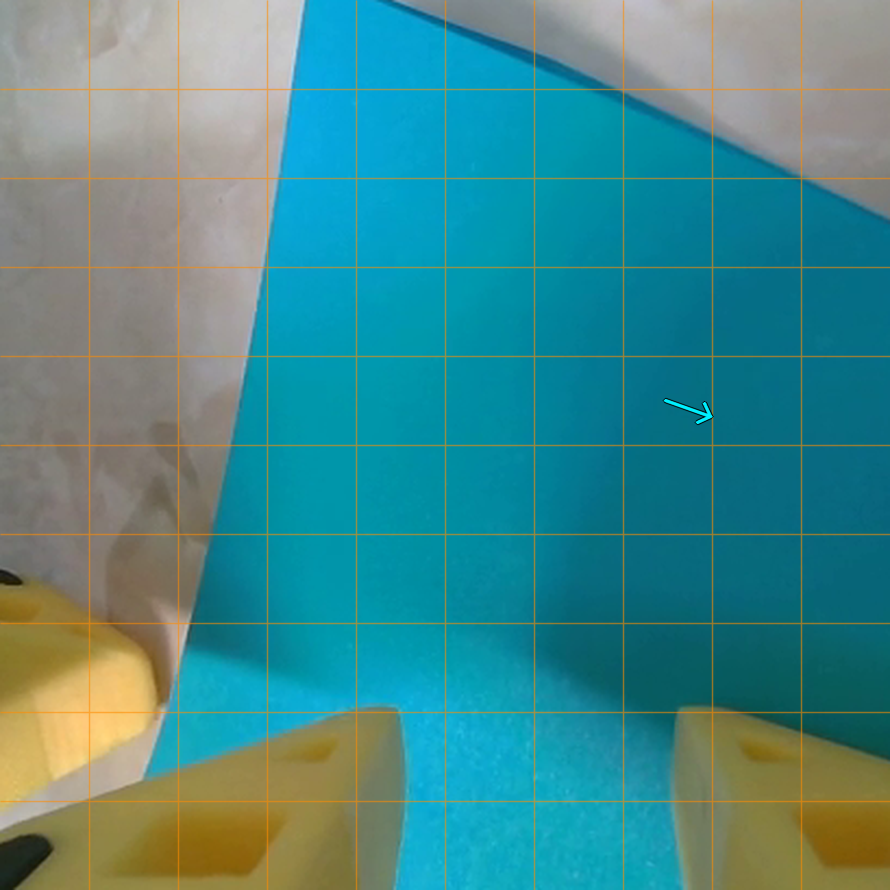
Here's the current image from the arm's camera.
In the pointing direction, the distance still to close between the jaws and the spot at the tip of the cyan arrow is one centimetre.
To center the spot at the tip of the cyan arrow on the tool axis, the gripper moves two centimetres right and four centimetres up.
